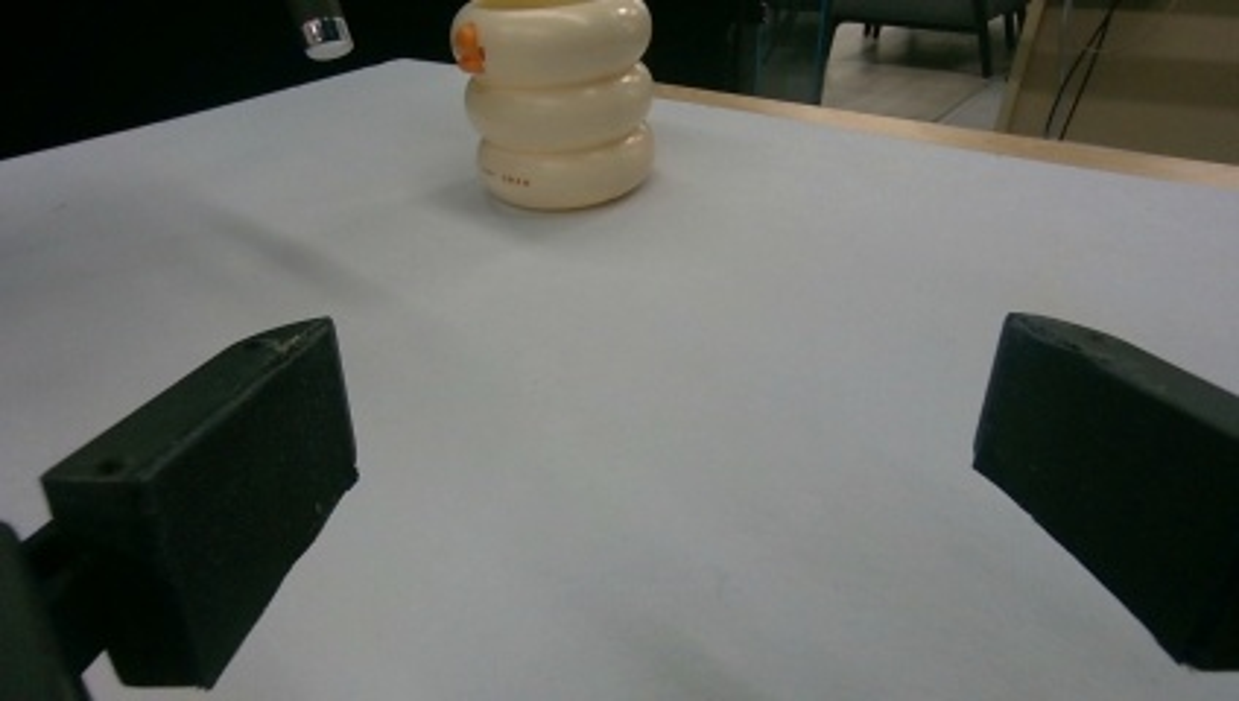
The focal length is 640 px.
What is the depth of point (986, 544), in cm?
16.3
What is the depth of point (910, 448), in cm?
19.2
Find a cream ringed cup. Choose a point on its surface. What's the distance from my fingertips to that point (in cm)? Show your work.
Where the fingertips would meet: at (668, 387), depth ≈ 11.2 cm
Cream ringed cup: at (562, 103), depth ≈ 31.0 cm
Forward = object depth - fingertip depth = 31.0 - 11.2 = 19.8 cm
Right of the fingertips ≈ -3.6 cm
Down from the fingertips ≈ -12.7 cm
Straight-line distance = √(forward² + right² + down²) = √(19.8² + (-3.6)² + (-12.7)²) = 23.8 cm
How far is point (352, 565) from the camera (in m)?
0.173
